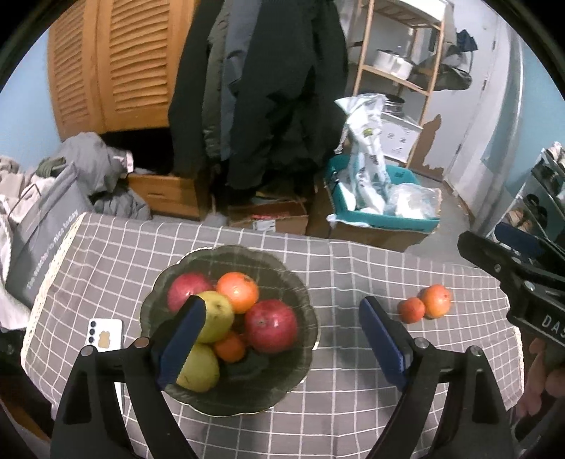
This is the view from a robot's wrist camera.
(1) Can you tell me which is farther away, the point at <140, 221> or the point at <253, 294>?
Solution: point at <140, 221>
(2) Roughly how far is the point at <268, 92> from the point at <141, 346> in the actual scene? Answer in meters. Digits only.
Solution: 0.479
(3) Please tell me the depth of the point at <304, 401> as seen from the camera. Answer in meters. Digits only.
Solution: 0.225
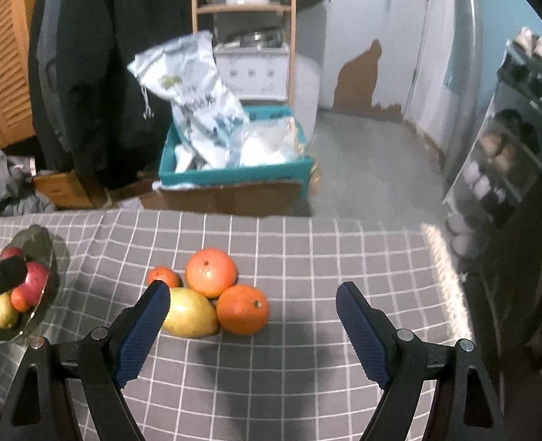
(4) Can you tell me which is farther away, the point at <108, 135> or the point at <436, 249>?
Solution: point at <108, 135>
(5) Roughly how far is the point at <408, 175> from the point at <108, 135> in the actual scene? Answer in meters. Digits only.
Solution: 1.326
(6) Please tell me the depth of the point at <408, 142> as seen from the camera. Answer in meters. Digits only.
Solution: 1.354
